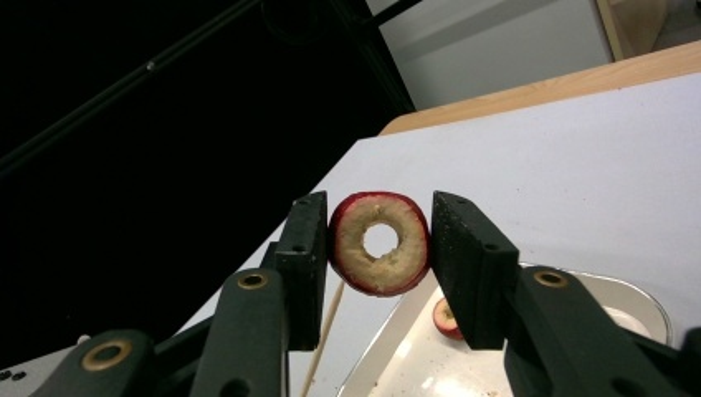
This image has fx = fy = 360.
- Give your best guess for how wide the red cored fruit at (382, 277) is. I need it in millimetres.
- 24 mm
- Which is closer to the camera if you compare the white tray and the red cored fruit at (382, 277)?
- the red cored fruit
